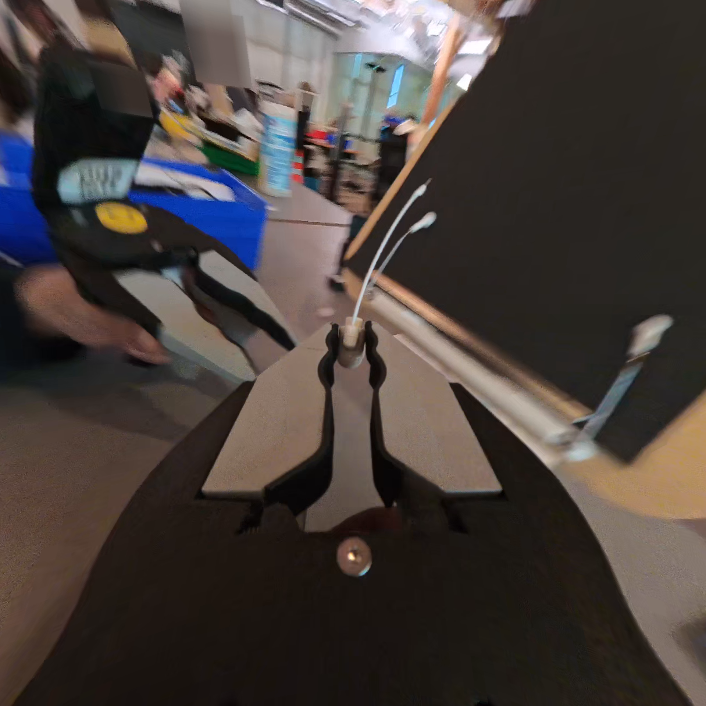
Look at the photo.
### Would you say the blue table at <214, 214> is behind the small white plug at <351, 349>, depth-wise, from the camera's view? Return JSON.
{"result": true}

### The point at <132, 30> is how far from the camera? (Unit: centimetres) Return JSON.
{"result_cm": 421.5}

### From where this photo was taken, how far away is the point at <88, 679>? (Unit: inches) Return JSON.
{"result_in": 1.5}

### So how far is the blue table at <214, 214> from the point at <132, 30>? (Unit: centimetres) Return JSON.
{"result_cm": 654.6}

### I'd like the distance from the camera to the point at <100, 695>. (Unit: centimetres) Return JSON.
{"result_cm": 3.7}

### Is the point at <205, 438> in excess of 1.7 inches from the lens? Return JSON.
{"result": true}

